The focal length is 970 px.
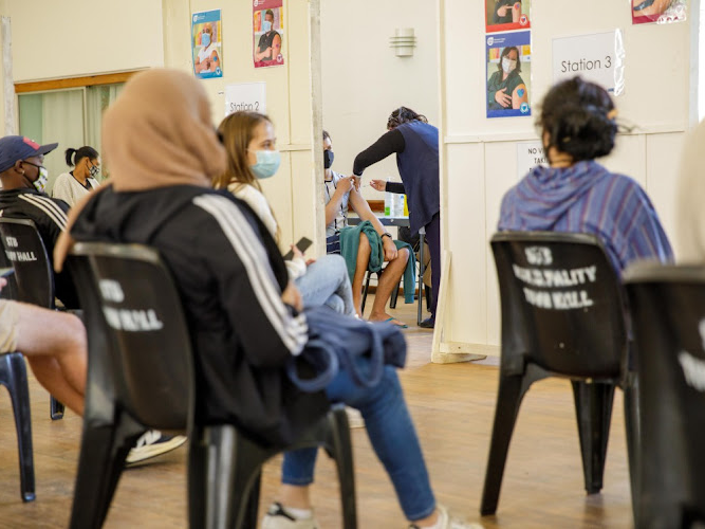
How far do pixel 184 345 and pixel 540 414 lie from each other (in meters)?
2.54

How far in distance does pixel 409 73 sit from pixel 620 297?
7553mm

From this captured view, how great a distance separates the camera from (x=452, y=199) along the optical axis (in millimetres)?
5426

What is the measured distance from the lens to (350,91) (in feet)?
32.6

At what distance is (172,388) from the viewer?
1986 mm

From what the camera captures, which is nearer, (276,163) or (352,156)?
(276,163)

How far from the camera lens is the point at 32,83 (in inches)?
325

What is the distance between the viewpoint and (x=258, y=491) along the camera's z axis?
240 centimetres

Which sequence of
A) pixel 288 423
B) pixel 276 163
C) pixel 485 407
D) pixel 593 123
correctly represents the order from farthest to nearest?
pixel 485 407
pixel 276 163
pixel 593 123
pixel 288 423

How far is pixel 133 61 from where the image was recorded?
290 inches

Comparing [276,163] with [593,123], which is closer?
[593,123]

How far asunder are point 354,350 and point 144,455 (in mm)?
1607

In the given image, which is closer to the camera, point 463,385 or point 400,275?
point 463,385

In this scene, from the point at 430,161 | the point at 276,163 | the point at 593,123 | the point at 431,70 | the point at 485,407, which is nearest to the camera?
the point at 593,123

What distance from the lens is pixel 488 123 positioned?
5242 millimetres

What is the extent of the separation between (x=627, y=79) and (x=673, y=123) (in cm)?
32

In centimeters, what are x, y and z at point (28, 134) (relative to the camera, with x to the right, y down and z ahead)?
(-290, -116, 865)

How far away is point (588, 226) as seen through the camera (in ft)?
8.13

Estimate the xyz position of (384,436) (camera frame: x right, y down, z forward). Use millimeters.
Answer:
(76, 414, 2326)

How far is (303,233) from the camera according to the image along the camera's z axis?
602cm

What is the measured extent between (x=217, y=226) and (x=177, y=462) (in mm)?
1865

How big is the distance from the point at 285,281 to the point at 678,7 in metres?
3.17

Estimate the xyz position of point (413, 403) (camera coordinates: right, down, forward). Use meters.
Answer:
(0.28, 0.63, 4.39)
